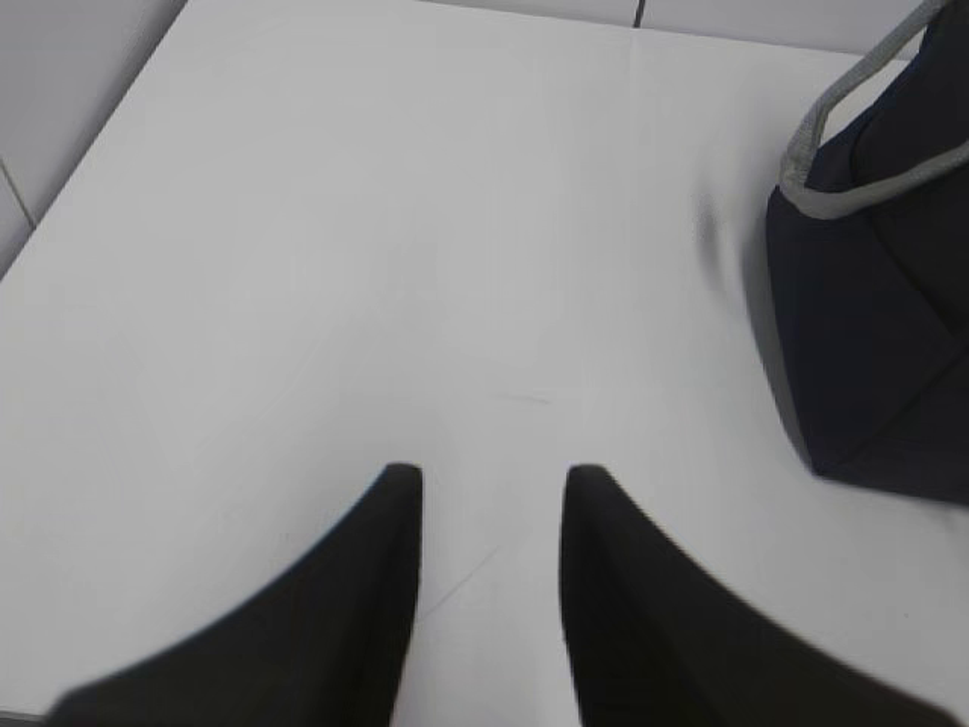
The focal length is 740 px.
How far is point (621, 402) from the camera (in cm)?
42.3
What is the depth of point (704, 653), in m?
0.068
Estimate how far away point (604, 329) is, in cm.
45.5
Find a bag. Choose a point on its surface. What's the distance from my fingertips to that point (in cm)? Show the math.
Where the fingertips would meet: at (498, 534), depth ≈ 12.0 cm
Bag: at (866, 211), depth ≈ 37.1 cm
Ahead = object depth - fingertip depth = 37.1 - 12.0 = 25.1 cm
Right of the fingertips ≈ 18.6 cm
Down from the fingertips ≈ -9.4 cm
Straight-line distance = √(ahead² + right² + down²) = √(25.1² + 18.6² + (-9.4)²) = 32.6 cm
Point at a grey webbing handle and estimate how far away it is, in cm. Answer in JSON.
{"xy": [822, 205], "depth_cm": 37.5}
